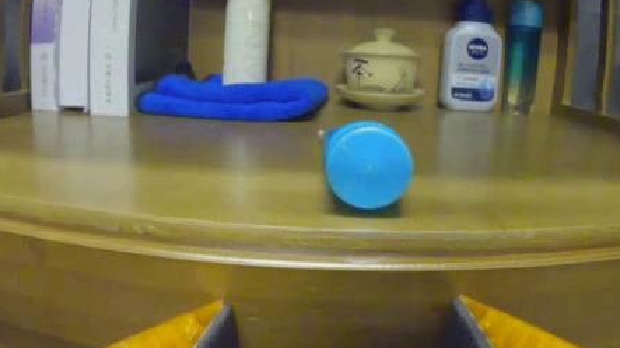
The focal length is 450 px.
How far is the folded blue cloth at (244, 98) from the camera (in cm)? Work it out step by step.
True size: about 14.9 cm
Edges: (143, 94), (324, 102)
Size in pixels = sqrt((324 - 143)^2 + (102 - 94)^2) = 181 px
Depth = focal length * true size / size in pixels = 450 * 14.9 / 181 = 37.0 cm
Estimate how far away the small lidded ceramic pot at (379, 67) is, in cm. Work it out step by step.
True size: about 7.3 cm
Edges: (342, 72), (418, 66)
Size in pixels = sqrt((418 - 342)^2 + (72 - 66)^2) = 76 px
Depth = focal length * true size / size in pixels = 450 * 7.3 / 76 = 43.2 cm
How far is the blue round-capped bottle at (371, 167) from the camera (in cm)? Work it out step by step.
True size: about 2.9 cm
Edges: (325, 167), (413, 167)
Size in pixels = 413 - 325 = 88 px
Depth = focal length * true size / size in pixels = 450 * 2.9 / 88 = 14.8 cm
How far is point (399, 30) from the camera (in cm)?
46.7
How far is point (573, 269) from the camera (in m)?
0.14
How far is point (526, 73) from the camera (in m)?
0.46
